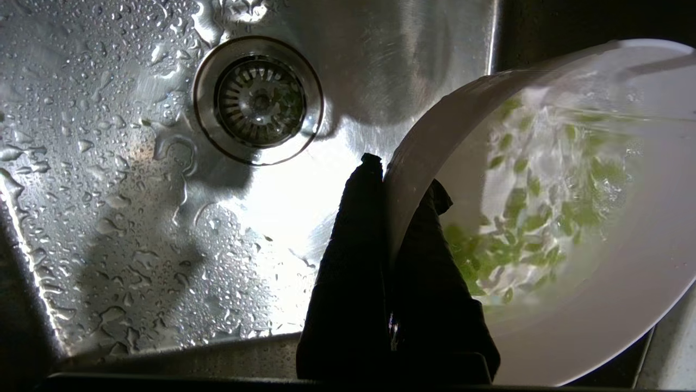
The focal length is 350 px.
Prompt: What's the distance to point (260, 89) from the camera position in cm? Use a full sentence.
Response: The depth at point (260, 89) is 33.5 cm.

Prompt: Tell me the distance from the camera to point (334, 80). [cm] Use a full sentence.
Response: The z-distance from the camera to point (334, 80) is 34.7 cm.

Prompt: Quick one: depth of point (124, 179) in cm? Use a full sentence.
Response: In this image, the depth of point (124, 179) is roughly 33.1 cm.

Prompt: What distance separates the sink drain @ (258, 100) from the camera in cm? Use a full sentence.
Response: The camera is separated from the sink drain @ (258, 100) by 33.8 cm.

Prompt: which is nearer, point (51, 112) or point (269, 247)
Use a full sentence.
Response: Out of point (51, 112) and point (269, 247), closest to the camera is point (51, 112).

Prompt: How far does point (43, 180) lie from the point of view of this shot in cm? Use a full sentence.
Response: Measured from the camera, point (43, 180) is 31.4 cm away.

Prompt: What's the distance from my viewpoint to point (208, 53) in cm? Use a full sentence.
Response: The distance from the camera to point (208, 53) is 31.1 cm.

